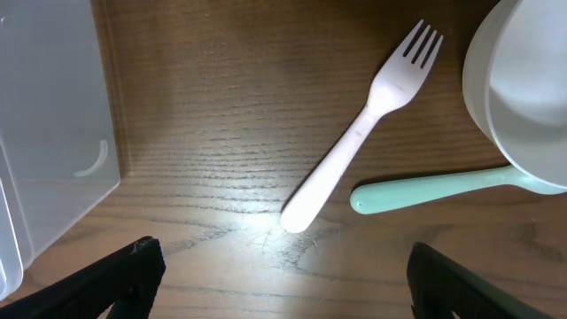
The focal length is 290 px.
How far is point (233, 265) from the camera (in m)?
0.23
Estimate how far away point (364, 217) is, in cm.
20.9
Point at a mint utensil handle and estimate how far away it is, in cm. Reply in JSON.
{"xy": [378, 198], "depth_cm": 19.9}
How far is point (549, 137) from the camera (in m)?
0.17
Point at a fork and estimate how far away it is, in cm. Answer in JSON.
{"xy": [399, 81], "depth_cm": 16.6}
